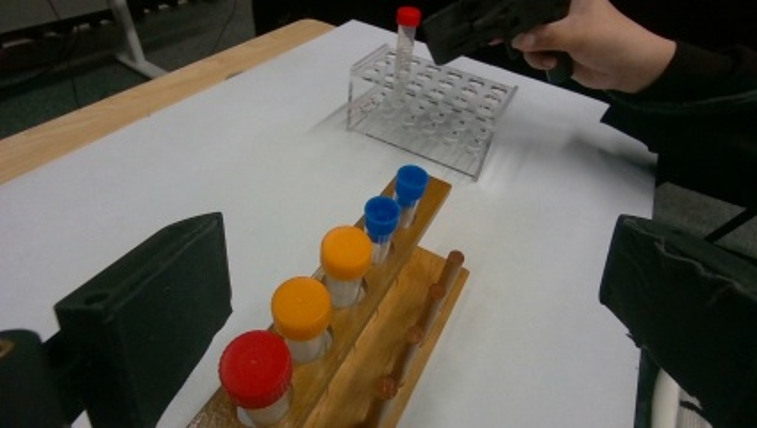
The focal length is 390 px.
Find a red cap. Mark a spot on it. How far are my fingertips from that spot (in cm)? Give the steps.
Where the fingertips would meet: at (411, 240), depth: about 11.4 cm
Red cap: at (256, 359), depth: about 11.6 cm
Ahead = object depth - fingertip depth = 11.6 - 11.4 = 0.2 cm
Right of the fingertips: about -4.6 cm
Down from the fingertips: about 3.6 cm
Distance = sqrt(ahead^2 + right^2 + down^2) = sqrt(0.2^2 + (-4.6)^2 + 3.6^2) = 5.8 cm
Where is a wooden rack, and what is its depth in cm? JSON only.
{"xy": [354, 387], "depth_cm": 22.4}
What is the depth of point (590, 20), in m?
0.329
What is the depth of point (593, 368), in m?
0.264
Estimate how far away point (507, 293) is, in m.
0.300
